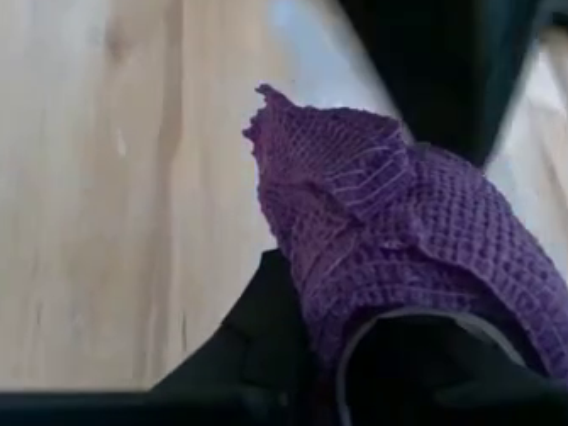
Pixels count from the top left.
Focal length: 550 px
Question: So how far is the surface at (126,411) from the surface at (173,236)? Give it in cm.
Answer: 18.0

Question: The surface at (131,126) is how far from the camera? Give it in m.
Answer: 0.224

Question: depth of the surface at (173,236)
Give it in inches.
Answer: 8.3

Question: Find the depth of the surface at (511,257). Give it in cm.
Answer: 8.9

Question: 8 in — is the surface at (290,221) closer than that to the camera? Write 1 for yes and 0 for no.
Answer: 1

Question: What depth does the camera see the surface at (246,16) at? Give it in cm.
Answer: 28.8

